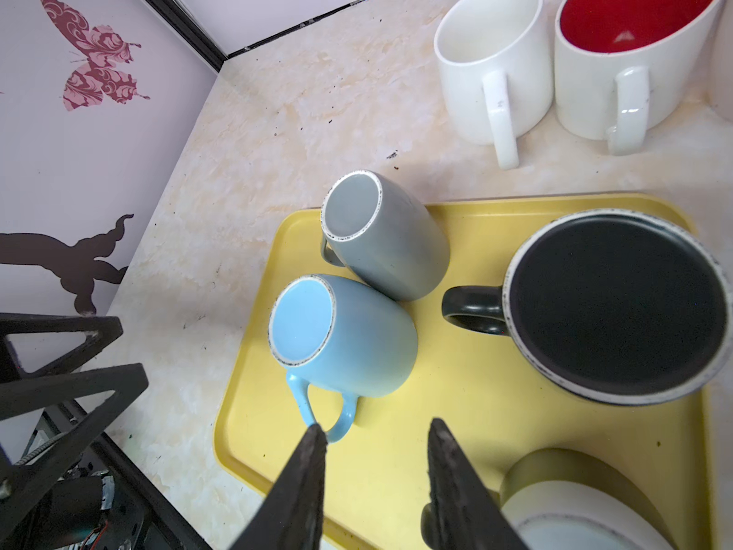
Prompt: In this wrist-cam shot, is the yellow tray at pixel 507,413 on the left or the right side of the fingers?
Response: right

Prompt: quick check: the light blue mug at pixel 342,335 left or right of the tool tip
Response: left

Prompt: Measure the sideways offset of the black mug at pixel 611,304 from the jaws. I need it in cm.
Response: 9.9 centimeters to the right

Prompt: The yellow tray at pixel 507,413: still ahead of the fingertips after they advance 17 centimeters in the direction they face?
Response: no

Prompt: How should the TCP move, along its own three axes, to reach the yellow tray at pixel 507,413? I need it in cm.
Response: 9.2 centimeters to the right; 9.7 centimeters down; 8.9 centimeters forward

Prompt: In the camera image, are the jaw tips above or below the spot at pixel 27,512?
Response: above

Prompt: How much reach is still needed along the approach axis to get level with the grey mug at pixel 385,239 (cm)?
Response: 13.1 centimeters

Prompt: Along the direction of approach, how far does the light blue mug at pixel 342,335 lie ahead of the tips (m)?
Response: 0.091 meters

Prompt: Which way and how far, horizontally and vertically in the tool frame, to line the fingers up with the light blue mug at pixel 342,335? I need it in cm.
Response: 2.2 centimeters to the left; 3.5 centimeters down

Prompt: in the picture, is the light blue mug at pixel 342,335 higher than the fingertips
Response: yes

